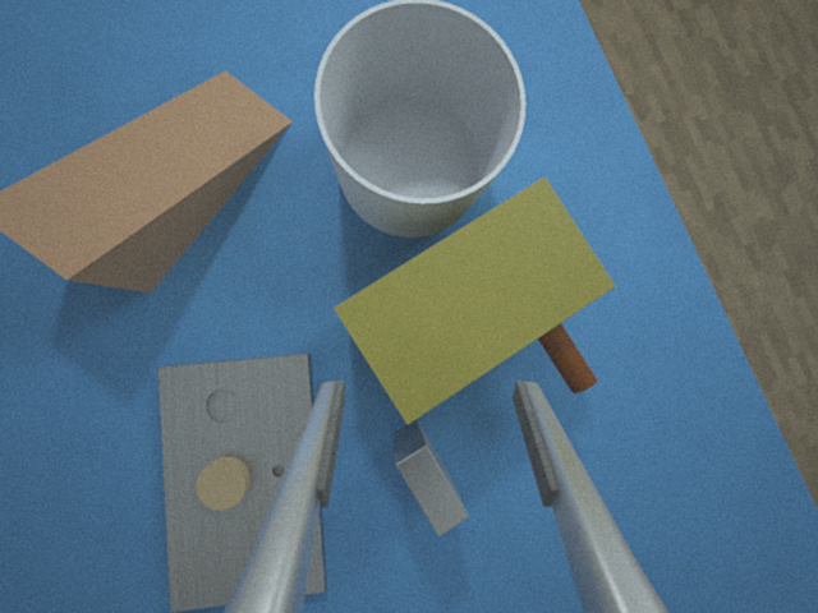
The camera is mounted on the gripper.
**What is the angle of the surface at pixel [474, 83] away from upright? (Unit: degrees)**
2

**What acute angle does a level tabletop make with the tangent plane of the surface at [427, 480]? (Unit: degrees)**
0

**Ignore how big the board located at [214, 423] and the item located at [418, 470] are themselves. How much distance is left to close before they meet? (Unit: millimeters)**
56

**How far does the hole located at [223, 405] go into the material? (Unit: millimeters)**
4

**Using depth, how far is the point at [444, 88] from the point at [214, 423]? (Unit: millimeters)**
290

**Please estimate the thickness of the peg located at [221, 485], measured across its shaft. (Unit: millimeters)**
32

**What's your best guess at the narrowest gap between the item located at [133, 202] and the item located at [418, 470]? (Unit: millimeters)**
204

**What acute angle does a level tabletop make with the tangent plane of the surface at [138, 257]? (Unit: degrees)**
90

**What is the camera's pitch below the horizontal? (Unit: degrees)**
85

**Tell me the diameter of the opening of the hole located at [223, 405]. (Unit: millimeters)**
24

